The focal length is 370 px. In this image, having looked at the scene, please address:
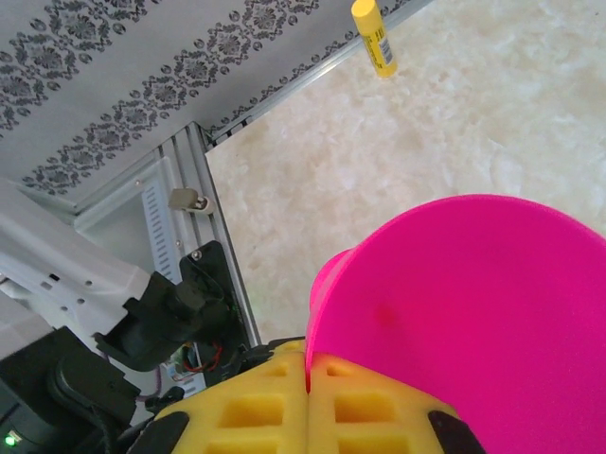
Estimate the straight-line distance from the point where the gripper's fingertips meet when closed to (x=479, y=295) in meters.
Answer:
0.069

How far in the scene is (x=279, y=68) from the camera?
573 millimetres

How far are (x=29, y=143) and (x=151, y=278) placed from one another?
1.145 ft

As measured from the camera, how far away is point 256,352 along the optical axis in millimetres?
250

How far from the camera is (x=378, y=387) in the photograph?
72 millimetres

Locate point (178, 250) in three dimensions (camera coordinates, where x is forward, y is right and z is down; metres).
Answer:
(0.541, -0.181, 0.028)

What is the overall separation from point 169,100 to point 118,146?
0.119 metres

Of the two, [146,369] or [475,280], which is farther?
[146,369]

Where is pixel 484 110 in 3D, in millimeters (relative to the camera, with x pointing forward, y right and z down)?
(405, 199, -133)

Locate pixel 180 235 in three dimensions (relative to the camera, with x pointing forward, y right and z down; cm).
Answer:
(54.5, -18.0, 0.7)

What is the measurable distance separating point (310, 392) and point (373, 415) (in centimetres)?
1.4

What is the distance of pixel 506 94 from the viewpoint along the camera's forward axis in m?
0.399

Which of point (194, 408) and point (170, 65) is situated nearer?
point (194, 408)

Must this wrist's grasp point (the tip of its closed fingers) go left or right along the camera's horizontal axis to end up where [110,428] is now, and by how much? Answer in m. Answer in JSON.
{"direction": "left", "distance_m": 0.113}

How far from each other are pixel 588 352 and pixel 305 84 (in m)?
0.510

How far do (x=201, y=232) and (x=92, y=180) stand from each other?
25.6 centimetres

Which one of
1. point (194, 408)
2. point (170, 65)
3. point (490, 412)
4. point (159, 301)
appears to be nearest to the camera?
point (194, 408)

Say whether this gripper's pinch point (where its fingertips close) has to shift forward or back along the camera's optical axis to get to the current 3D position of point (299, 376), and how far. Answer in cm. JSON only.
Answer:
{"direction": "back", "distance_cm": 1.7}

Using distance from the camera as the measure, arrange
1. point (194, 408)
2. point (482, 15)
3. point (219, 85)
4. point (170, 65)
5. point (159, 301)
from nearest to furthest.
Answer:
point (194, 408)
point (159, 301)
point (482, 15)
point (170, 65)
point (219, 85)

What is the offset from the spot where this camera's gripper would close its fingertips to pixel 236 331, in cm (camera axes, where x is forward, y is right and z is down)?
(36.1, -8.2, 8.7)

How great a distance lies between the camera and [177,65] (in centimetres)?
51.1

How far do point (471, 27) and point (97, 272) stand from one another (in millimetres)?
485

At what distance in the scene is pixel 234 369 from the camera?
246 millimetres

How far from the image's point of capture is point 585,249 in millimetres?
98

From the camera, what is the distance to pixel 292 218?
0.474 meters

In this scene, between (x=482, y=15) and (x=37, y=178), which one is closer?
(x=482, y=15)

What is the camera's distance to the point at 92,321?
326 millimetres
